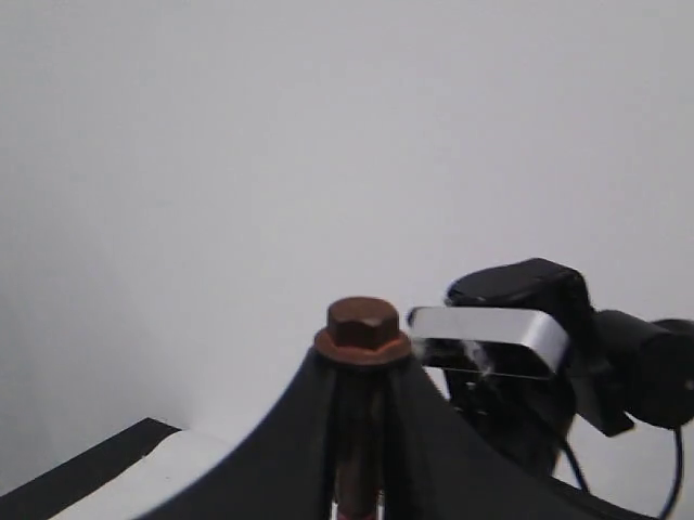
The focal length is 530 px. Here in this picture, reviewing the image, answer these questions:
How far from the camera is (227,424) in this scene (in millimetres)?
802

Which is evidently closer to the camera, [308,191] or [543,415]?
[543,415]

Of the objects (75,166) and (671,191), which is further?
(75,166)

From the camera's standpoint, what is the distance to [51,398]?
0.906m

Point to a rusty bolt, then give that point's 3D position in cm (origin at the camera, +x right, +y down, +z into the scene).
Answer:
(362, 330), at (0.3, 1.7, 9.8)

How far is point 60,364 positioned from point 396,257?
605mm

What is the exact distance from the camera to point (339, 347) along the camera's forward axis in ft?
0.329

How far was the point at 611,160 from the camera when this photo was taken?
0.574m

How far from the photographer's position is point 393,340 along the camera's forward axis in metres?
0.102

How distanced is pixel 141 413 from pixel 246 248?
337 mm

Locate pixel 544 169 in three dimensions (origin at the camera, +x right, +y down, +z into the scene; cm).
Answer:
(21.9, -7.5, 59.7)

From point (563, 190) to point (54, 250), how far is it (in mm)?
757

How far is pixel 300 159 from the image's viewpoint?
2.287ft

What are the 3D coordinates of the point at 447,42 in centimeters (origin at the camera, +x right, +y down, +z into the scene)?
(11.3, -22.1, 61.2)

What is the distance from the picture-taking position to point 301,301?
730 mm

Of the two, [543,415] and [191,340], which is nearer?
[543,415]

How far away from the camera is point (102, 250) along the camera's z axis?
0.830 metres

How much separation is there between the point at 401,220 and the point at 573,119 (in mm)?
221
